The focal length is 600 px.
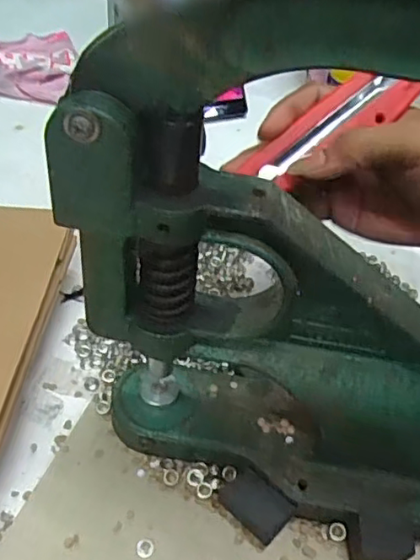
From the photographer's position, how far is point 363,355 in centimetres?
27.7

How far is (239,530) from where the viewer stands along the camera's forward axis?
0.305 meters

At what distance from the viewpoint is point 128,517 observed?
30.4 cm

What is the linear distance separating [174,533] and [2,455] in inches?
3.97

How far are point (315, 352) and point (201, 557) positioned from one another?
0.116 m

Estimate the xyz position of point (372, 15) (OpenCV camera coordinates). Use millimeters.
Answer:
(48, -78, 176)

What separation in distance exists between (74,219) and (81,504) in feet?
0.522

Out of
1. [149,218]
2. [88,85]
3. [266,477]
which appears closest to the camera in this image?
[88,85]

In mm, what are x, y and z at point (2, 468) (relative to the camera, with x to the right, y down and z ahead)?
(-110, 100, 316)

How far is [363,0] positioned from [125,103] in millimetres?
81

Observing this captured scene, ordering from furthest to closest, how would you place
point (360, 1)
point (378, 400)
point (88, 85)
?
point (378, 400) > point (88, 85) > point (360, 1)

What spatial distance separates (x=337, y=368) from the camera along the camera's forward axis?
27.6 cm

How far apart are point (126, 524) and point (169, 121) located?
20.5 centimetres

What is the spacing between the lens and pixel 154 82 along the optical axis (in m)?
0.195

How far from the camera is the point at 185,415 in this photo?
321 mm

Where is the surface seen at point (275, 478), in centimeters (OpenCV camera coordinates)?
(3.3, 10.2, 30.8)

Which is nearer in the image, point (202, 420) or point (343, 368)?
point (343, 368)

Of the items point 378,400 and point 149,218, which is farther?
point 378,400

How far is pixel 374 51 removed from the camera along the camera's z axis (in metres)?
0.182

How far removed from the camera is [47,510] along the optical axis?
302 mm

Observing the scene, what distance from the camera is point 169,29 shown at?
0.182 meters

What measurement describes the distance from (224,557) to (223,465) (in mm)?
45
